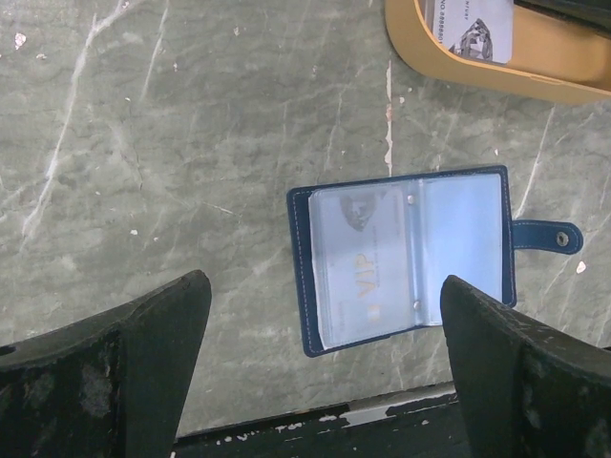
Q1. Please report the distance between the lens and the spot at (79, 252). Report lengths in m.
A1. 0.219 meters from the camera.

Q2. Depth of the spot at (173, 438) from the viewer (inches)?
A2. Approximately 4.8 inches.

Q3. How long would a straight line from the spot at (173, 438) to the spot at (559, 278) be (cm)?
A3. Straight line: 30.2 centimeters.

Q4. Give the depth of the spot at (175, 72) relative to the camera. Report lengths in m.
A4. 0.222 meters or so.

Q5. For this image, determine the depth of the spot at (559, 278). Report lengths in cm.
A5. Depth: 30.6 centimeters.

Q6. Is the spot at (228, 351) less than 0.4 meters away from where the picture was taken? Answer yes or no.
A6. yes

